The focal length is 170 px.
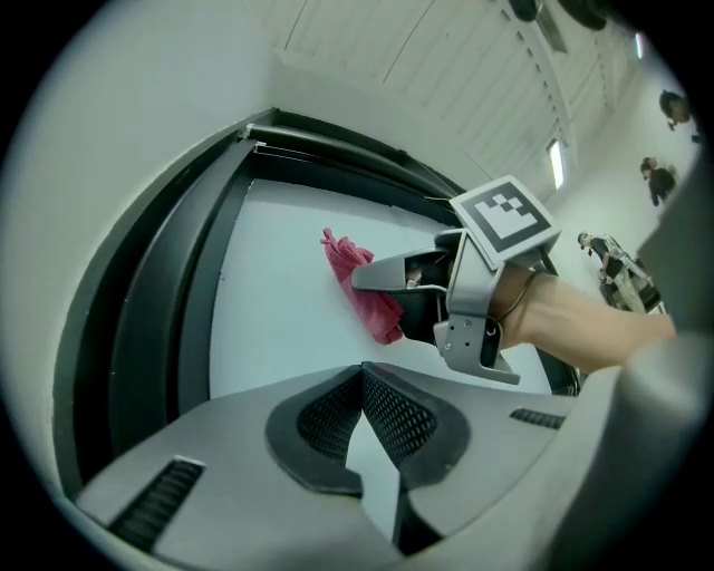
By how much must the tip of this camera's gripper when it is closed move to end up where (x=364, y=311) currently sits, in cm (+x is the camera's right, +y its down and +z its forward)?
(-0.3, -2.0, 7.6)

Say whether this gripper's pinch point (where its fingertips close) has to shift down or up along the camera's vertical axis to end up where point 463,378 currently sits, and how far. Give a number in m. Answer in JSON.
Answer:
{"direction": "down", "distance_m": 0.098}

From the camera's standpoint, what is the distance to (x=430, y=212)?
0.534 metres

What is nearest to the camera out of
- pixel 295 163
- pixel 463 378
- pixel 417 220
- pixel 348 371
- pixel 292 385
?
pixel 292 385

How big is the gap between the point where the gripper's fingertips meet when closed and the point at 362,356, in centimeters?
8.2

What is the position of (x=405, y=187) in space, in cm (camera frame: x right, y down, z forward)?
(12.7, -26.1, 41.8)

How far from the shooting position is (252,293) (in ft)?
0.574

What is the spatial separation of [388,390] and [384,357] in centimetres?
12.5

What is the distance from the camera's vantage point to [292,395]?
0.065 metres

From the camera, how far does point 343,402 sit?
0.266 ft

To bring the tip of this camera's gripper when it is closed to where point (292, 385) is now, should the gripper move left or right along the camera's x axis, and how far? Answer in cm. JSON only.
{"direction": "left", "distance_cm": 4.2}

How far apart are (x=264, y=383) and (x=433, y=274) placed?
0.598ft

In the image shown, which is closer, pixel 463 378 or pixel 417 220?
pixel 463 378

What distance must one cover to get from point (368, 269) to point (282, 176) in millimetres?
333

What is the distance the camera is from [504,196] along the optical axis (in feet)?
0.319

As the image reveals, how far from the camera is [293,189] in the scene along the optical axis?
0.336 meters

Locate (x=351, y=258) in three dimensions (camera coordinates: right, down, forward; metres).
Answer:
(-0.009, -0.029, 0.195)

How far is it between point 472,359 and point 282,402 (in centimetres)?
12.4

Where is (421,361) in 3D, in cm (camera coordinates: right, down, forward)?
(8.5, 11.0, 21.0)

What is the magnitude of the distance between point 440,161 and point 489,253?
1.664 meters

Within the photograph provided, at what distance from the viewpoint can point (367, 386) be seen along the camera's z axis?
0.094m

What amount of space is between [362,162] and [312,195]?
5.67 inches

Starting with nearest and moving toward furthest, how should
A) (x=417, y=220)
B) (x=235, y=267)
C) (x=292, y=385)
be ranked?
(x=292, y=385)
(x=235, y=267)
(x=417, y=220)

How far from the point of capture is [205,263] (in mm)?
122

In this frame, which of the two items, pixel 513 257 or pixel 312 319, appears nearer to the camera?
pixel 513 257

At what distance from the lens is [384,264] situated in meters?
0.159

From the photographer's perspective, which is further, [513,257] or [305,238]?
[305,238]
